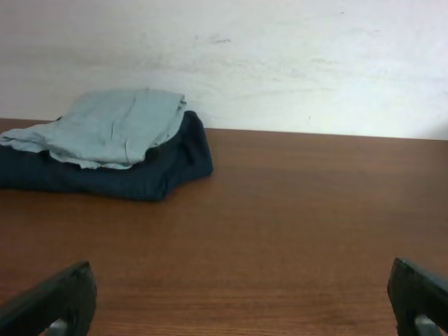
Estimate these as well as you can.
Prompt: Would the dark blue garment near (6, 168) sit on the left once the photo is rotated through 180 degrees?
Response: no

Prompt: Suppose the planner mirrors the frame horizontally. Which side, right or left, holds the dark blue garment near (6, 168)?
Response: right

